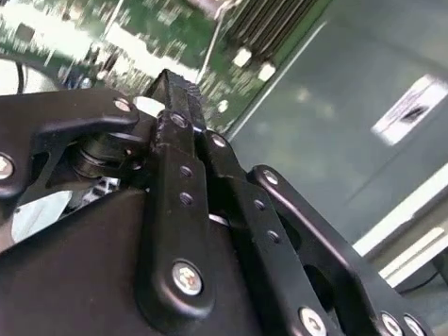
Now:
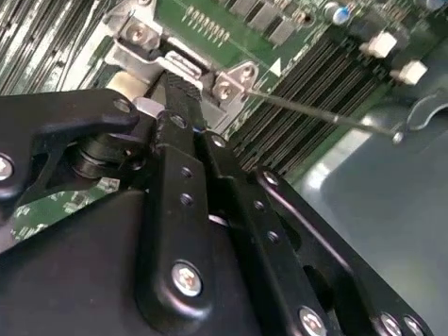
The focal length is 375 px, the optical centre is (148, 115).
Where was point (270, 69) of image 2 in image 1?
out of view
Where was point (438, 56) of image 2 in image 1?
out of view
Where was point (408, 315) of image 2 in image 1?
on the gripper
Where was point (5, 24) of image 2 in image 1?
out of view
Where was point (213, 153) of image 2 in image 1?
on the gripper
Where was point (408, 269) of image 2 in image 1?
out of view
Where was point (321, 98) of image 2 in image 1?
out of view
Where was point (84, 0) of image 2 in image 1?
out of view
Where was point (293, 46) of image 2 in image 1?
out of view
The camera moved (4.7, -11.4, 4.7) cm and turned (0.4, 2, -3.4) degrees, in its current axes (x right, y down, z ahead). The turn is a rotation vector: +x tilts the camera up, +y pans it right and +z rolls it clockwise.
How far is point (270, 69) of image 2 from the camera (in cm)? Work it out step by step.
Same point in image 1: out of view, so can't triangulate
Depth ≈ 16.9 cm
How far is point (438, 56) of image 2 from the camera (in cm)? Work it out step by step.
Same point in image 1: out of view, so can't triangulate
Depth ≈ 16.6 cm
